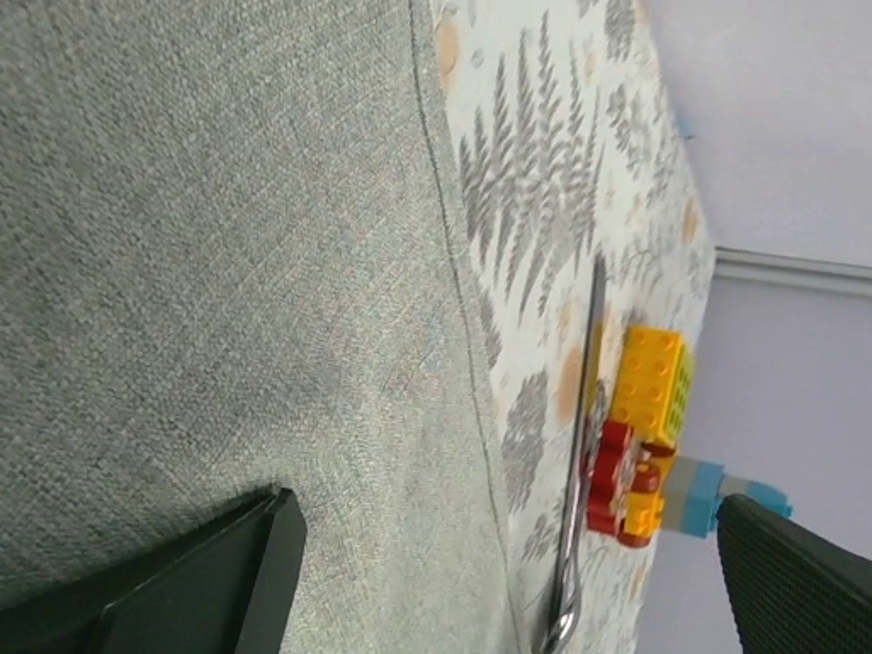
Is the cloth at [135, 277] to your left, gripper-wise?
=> yep
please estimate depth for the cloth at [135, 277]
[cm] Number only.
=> 10.8
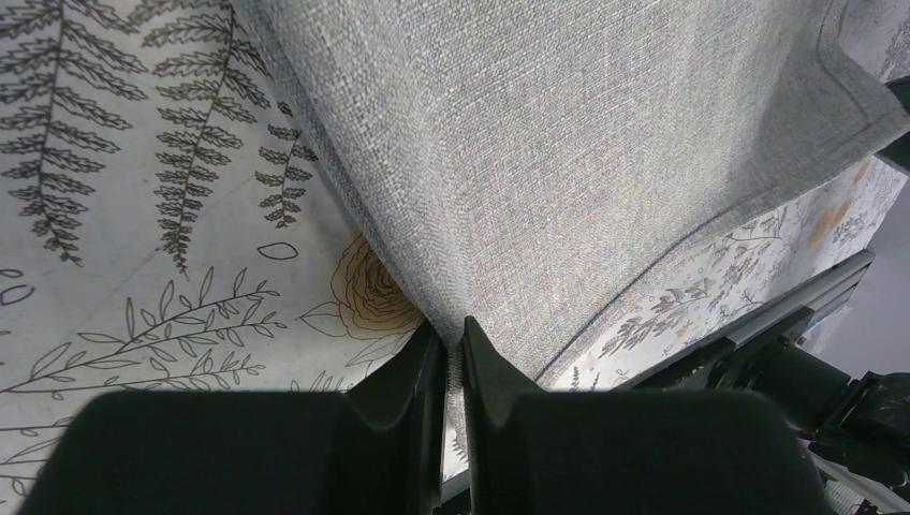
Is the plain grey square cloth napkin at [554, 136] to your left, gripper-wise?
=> nope
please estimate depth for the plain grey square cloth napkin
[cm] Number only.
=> 14.1
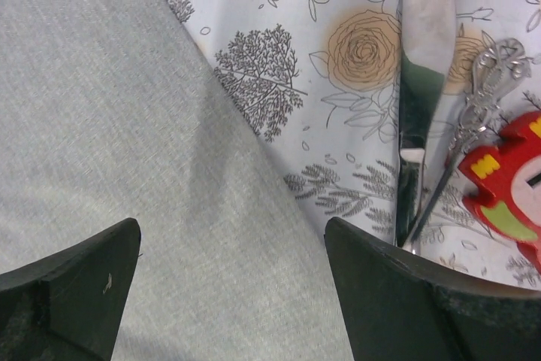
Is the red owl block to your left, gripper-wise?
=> nope
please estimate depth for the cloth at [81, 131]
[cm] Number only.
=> 23.8
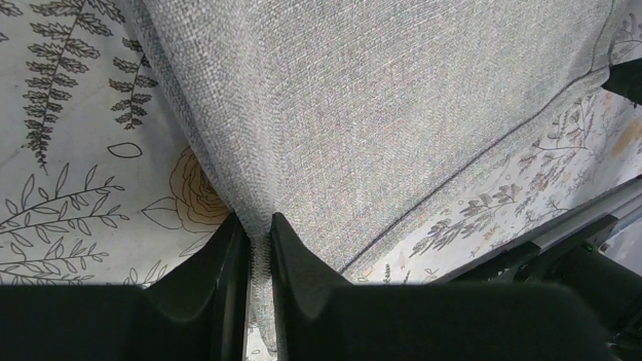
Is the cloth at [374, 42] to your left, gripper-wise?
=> nope
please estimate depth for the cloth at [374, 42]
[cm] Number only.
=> 14.5
